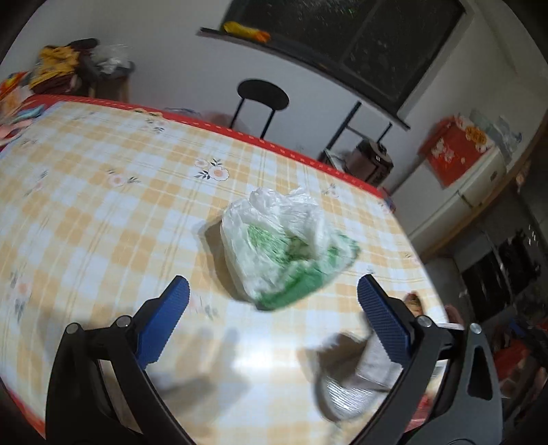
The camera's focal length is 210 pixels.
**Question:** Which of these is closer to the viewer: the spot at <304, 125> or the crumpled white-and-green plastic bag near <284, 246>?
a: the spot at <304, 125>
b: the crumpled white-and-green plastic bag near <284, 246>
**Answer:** b

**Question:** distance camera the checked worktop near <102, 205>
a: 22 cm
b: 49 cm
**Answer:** a

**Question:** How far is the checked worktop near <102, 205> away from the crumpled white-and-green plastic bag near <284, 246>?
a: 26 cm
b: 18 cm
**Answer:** a

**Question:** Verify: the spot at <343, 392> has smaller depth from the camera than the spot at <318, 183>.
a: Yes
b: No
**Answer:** a

